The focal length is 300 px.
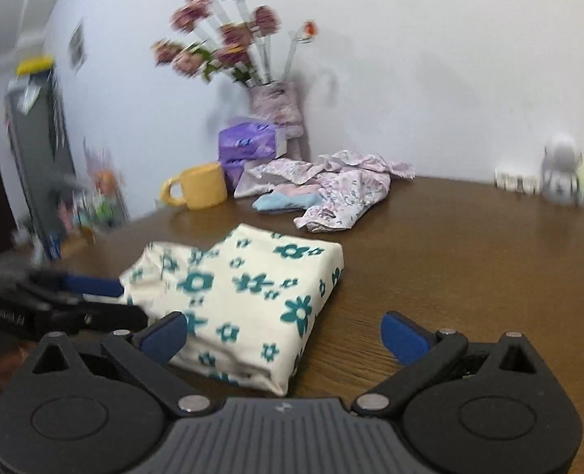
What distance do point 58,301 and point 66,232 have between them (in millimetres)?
2728

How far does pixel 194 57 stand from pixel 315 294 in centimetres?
65.6

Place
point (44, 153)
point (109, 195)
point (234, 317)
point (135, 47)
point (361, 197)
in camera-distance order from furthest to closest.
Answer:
1. point (44, 153)
2. point (109, 195)
3. point (135, 47)
4. point (361, 197)
5. point (234, 317)

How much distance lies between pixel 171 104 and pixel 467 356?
1306 mm

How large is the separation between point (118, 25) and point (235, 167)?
4.350 ft

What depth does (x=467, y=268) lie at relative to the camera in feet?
0.974

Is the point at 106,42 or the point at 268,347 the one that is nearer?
the point at 268,347

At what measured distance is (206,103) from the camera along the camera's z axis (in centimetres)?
99.1

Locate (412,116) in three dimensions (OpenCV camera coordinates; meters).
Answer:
(0.274, -0.273, 0.620)

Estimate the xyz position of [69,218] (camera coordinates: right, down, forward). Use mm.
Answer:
(-1735, -150, 1924)

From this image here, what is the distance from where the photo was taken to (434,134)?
1.987ft

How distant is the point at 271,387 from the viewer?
0.179 metres

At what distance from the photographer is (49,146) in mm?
2057

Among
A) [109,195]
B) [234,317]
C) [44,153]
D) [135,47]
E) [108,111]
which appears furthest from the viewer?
[44,153]

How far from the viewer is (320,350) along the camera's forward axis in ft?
0.750

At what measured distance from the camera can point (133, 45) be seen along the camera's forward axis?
1117 millimetres

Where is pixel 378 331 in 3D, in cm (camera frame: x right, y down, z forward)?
(7.2, 7.8, 23.8)

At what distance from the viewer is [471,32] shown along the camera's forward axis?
17.66 inches

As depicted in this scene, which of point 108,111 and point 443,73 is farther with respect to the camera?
point 108,111

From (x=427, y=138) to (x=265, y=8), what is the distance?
1.533 ft

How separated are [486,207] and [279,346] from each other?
43.9cm

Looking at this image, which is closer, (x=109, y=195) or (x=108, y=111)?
(x=108, y=111)

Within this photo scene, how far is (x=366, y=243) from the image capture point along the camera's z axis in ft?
1.259
